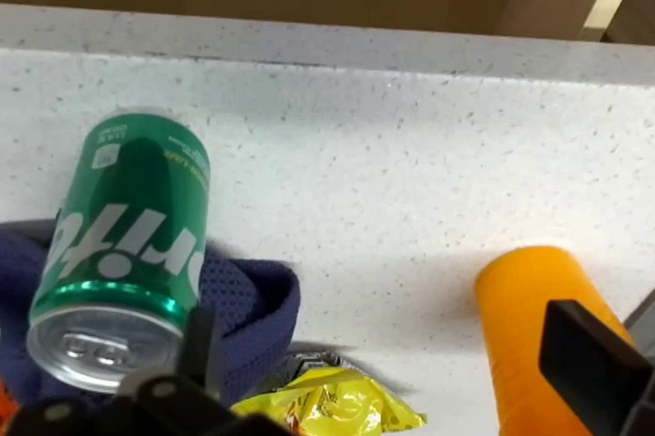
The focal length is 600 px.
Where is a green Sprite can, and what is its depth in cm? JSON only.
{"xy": [115, 300], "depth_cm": 19.1}
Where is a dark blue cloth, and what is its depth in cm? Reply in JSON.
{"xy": [250, 287], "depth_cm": 31.4}
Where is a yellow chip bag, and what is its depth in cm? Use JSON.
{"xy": [334, 406], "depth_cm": 41.9}
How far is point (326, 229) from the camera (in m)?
0.32
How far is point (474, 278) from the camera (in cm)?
35.3
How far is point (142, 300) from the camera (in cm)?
19.3
